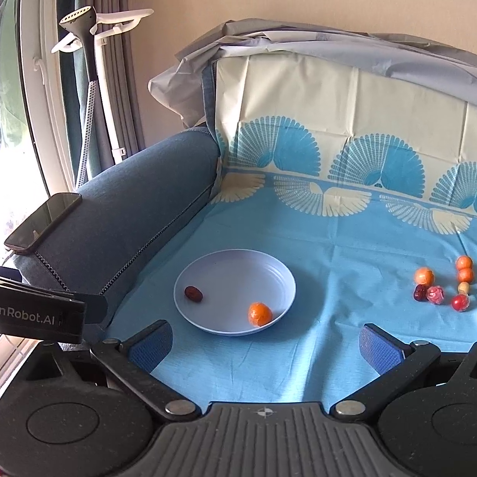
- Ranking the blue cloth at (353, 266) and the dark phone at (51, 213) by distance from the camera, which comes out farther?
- the blue cloth
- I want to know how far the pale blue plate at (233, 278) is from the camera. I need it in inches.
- 19.5 inches
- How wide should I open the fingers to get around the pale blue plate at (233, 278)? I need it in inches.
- 7.7 inches
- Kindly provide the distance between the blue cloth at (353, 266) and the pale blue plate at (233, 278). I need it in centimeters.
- 22.3 centimeters
